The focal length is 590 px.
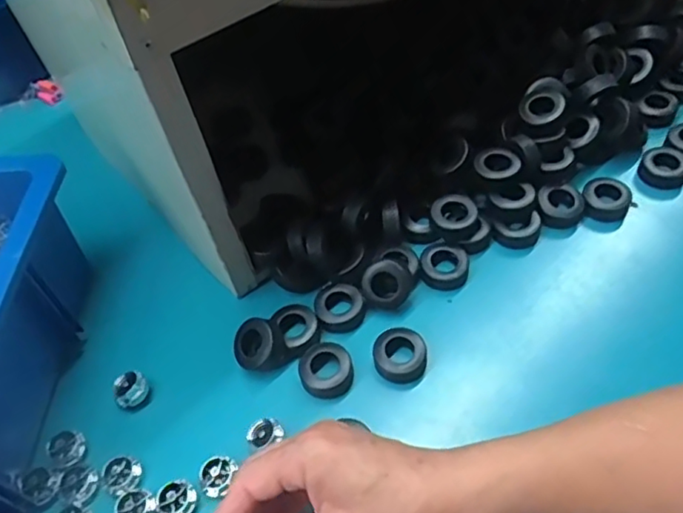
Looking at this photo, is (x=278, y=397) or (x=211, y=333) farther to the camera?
(x=211, y=333)

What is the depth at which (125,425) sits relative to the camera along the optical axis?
0.424 meters

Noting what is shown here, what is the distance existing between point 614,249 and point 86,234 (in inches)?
18.67

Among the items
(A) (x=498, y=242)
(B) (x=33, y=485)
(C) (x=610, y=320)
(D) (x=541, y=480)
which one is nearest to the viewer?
(D) (x=541, y=480)

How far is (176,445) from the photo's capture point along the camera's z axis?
16.44 inches

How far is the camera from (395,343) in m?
0.426

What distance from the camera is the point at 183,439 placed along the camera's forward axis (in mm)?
420

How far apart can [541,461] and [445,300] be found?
0.177 m

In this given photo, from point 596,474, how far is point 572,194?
0.273 meters

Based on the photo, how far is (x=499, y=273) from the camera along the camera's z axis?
0.487 meters

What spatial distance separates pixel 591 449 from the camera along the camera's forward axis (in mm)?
305

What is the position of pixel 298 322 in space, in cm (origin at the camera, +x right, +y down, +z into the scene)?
(-3.3, 5.1, 45.4)

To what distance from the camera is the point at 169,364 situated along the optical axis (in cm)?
45.6

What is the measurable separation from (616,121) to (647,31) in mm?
132

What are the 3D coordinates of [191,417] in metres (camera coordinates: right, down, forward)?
(-0.109, 0.117, 0.429)

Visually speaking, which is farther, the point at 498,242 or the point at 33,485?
the point at 498,242

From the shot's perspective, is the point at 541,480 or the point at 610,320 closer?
the point at 541,480

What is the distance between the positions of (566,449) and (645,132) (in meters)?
0.385

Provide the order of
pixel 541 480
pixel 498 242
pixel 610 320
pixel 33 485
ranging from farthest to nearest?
pixel 498 242
pixel 610 320
pixel 33 485
pixel 541 480

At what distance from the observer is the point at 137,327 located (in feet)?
1.581

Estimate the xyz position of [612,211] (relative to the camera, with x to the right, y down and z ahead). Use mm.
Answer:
(230, -38, 500)

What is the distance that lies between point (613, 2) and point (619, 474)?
1.770 feet

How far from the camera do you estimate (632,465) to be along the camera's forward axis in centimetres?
30.2
